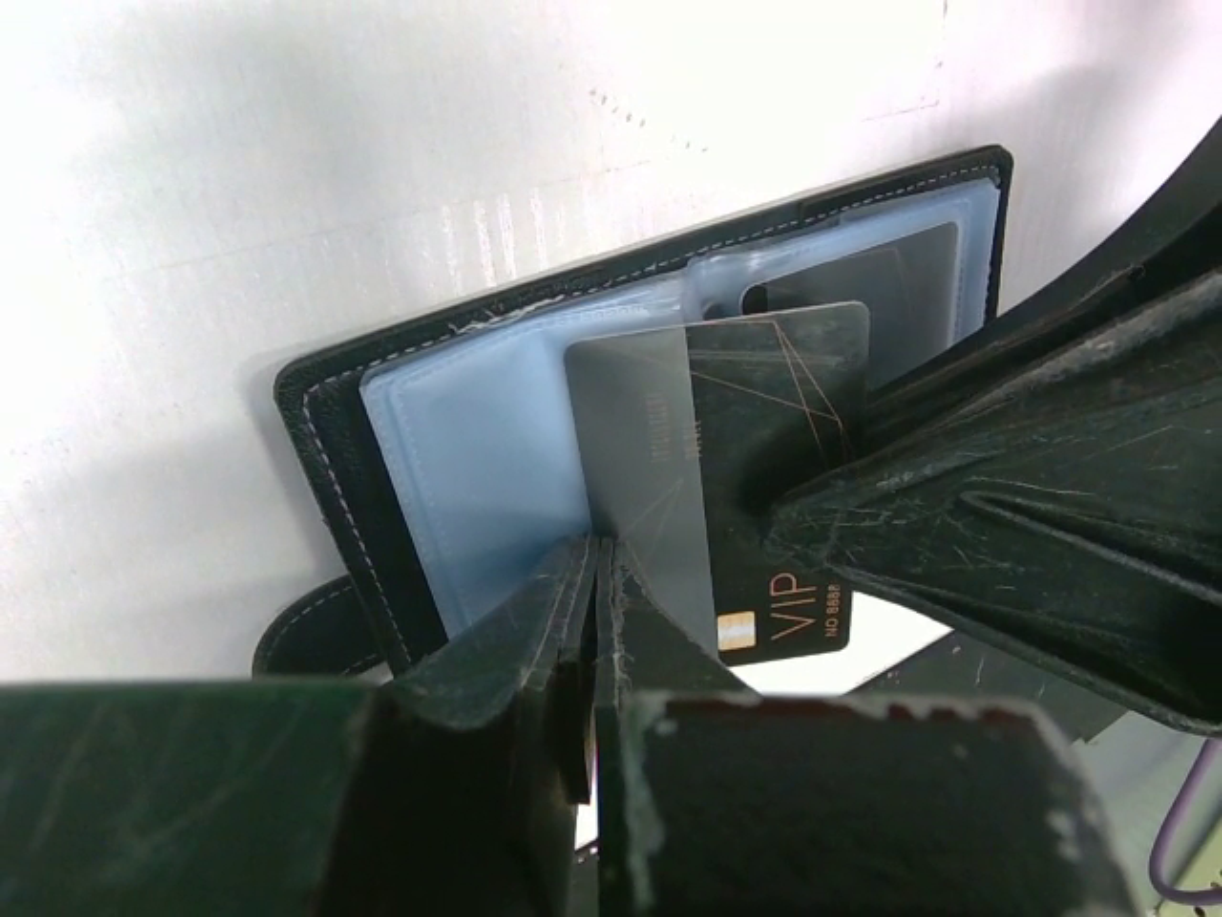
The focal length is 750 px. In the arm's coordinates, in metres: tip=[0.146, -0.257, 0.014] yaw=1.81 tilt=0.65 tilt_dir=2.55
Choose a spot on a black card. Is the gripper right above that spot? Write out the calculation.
Black card: at (707, 419)
Where the gripper would land: (584, 534)
Offset right in the picture ≈ 0.019 m
Offset up in the picture ≈ 0.027 m
Picture right, in the arm's axes = (cos(yaw), sin(yaw)) = (cos(1.81), sin(1.81)) = (-0.237, 0.972)
Picture up, in the arm's axes = (-sin(yaw), cos(yaw)) = (-0.972, -0.237)
Move = offset right × picture right + offset up × picture up = 0.019 × (-0.237, 0.972) + 0.027 × (-0.972, -0.237) = (-0.031, 0.012) m
Goal = tip + move = (0.146, -0.257) + (-0.031, 0.012) = (0.115, -0.245) m
Length of the move = √((-0.031)² + 0.012²) = 0.033 m
Lined up (within 0.02 m)? 0.033 ≥ 0.02, so no
